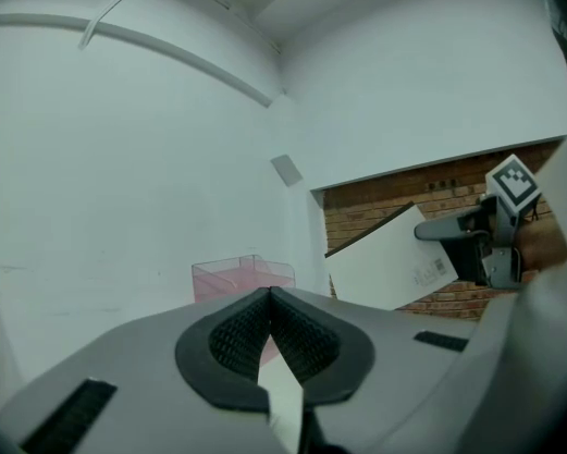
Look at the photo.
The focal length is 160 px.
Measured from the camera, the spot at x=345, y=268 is 11 inches away.
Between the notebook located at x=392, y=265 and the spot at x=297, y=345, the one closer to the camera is the spot at x=297, y=345.
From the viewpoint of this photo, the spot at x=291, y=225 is 44 inches away.
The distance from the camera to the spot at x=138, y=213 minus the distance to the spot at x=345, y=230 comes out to -25 inches.
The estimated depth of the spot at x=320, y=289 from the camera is 43 inches.
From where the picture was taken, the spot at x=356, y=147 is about 35 inches away.
